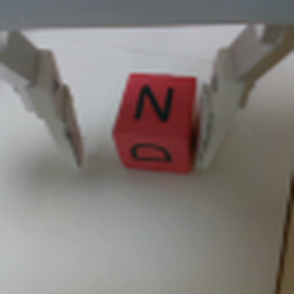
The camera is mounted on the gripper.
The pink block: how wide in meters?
Maybe 0.032 m.
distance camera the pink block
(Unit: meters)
0.160 m.
